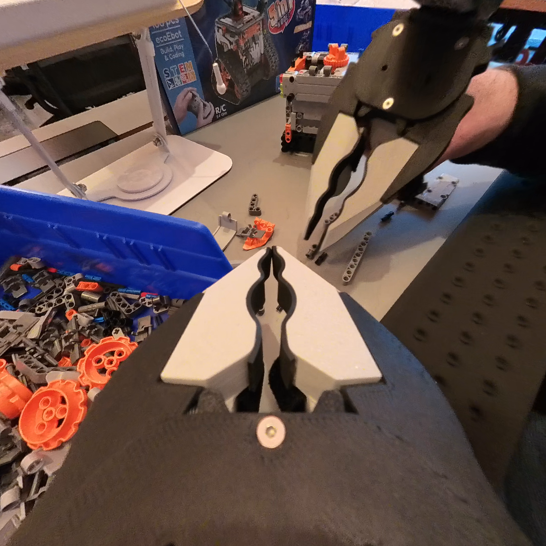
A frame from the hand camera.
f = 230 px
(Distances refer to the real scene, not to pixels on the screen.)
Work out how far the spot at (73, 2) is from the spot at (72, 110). 131.5 cm
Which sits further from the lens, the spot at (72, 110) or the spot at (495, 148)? the spot at (72, 110)
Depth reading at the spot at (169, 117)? 37.3 cm
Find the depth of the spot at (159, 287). 20.5 cm
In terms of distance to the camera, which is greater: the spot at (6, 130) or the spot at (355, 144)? the spot at (6, 130)
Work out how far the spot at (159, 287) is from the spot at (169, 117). 32.1 cm
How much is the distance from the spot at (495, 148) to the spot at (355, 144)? 12.9 cm
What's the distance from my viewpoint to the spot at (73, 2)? 16.7 cm
